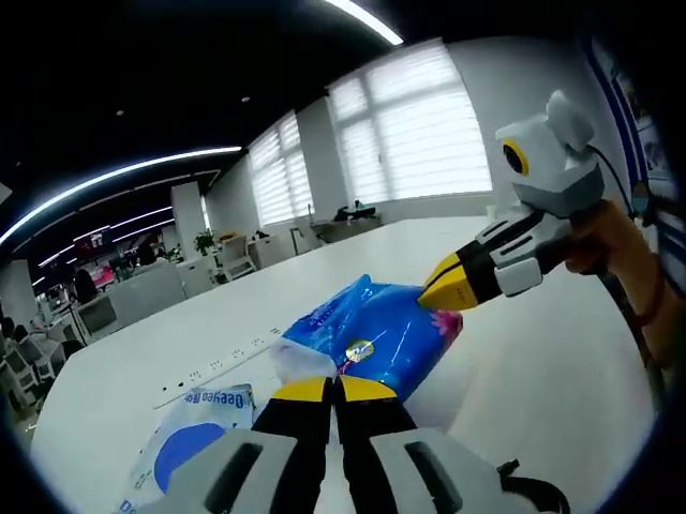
Prompt: depth from camera for the white-and-blue packet at pixel (193, 439)
Response: The camera is 0.14 meters from the white-and-blue packet at pixel (193, 439).

Prompt: I want to know how far the blue plastic pack at pixel (375, 337) is from the camera.
Response: About 0.14 meters.

Prompt: Checking: how far is the point at (225, 256) from my camera right now?
Response: 2.73 meters, roughly.

Prompt: Can you tell how far the point at (445, 329) is from the camera?
Response: Somewhere near 0.15 meters.

